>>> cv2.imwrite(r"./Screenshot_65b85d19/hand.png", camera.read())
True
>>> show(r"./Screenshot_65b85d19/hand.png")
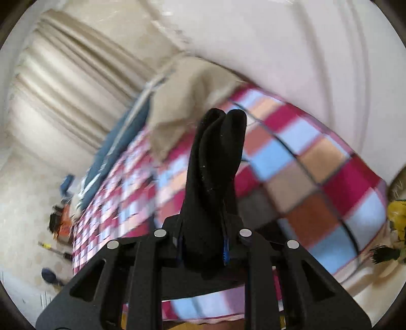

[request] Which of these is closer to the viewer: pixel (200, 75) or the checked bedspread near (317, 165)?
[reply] checked bedspread near (317, 165)
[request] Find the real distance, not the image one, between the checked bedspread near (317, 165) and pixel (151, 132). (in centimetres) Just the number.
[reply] 45
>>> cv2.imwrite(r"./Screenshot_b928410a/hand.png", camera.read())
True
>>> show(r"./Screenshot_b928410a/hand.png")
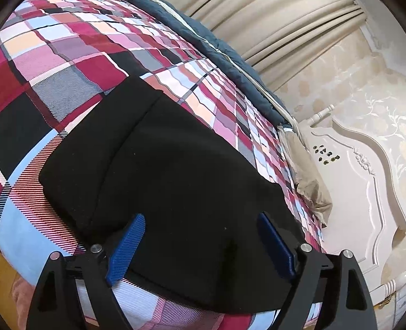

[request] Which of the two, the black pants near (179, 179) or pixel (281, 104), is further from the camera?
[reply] pixel (281, 104)
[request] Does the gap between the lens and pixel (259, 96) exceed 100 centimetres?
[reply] No.
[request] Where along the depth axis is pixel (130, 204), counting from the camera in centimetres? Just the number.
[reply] 10
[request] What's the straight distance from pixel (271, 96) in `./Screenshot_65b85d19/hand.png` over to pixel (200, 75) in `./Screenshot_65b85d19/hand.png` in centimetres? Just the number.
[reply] 21
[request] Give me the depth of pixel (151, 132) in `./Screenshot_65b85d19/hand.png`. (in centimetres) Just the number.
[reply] 47
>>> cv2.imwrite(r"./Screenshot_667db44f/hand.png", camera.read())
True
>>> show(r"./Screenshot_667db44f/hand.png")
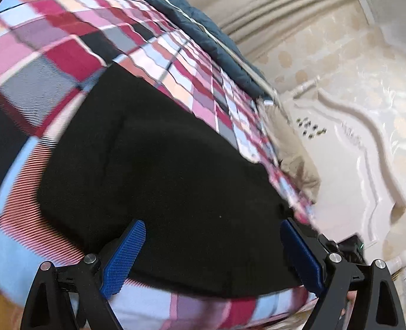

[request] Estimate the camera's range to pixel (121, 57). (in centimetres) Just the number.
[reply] 19
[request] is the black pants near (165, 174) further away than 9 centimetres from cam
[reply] Yes.
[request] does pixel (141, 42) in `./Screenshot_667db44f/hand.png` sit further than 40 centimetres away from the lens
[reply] No.
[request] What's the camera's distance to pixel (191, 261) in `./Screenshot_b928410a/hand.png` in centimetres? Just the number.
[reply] 11
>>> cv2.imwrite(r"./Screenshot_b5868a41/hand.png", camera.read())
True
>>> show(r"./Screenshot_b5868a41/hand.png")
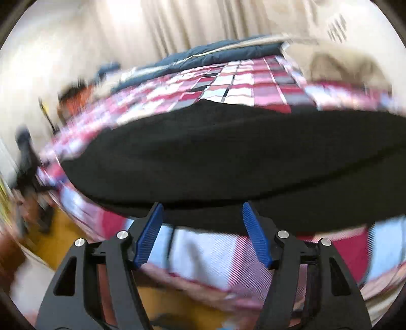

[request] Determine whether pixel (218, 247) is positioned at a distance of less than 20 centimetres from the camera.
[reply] Yes.
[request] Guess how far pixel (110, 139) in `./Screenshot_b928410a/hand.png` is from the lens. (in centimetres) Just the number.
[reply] 10
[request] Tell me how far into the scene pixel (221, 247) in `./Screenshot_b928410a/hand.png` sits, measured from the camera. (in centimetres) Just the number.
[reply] 13
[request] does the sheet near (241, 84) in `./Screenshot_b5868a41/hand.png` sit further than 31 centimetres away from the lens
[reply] Yes.
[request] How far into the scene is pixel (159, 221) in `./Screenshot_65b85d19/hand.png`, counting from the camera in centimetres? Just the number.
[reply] 37
